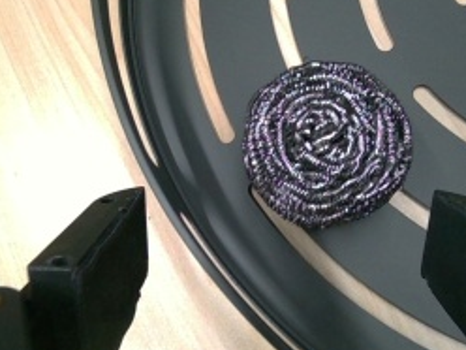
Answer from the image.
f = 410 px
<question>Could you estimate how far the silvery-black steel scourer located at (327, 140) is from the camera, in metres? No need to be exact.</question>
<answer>0.13 metres</answer>
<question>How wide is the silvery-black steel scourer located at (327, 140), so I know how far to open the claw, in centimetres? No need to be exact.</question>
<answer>6 centimetres</answer>
